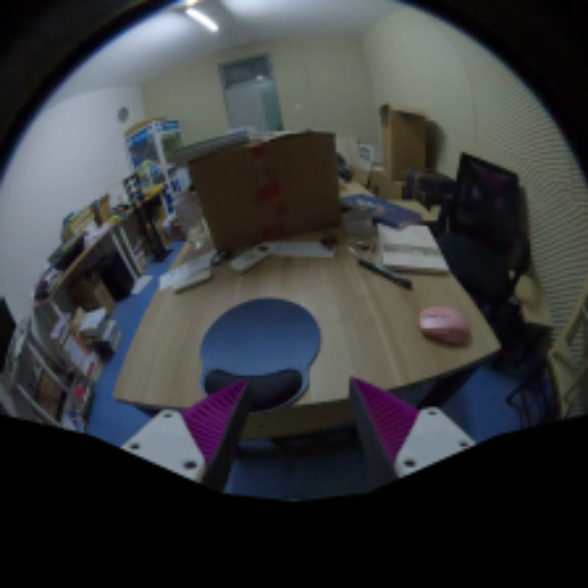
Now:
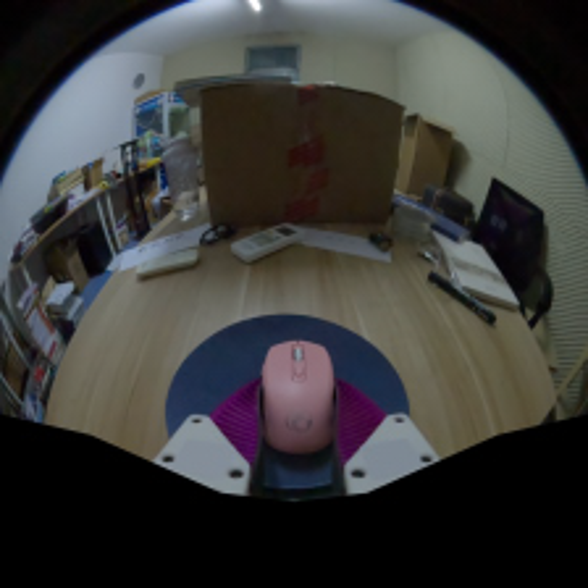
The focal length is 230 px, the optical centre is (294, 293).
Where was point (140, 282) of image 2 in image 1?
[176, 295]
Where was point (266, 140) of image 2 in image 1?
[239, 190]
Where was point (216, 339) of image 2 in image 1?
[224, 316]
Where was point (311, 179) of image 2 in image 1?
[275, 209]
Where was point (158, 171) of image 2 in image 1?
[163, 197]
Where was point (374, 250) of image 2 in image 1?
[322, 250]
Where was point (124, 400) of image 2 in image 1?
[177, 354]
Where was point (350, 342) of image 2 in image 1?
[292, 308]
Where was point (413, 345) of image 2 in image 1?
[332, 306]
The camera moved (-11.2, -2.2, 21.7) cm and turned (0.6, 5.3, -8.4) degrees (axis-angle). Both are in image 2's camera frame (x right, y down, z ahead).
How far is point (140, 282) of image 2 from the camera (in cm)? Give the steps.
Same point in image 1: (176, 295)
Lens distortion: too large to triangulate
Depth by eye ≈ 32.3 cm
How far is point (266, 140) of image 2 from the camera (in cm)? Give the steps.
Same point in image 1: (239, 190)
Lens distortion: too large to triangulate
Depth by eye ≈ 35.1 cm
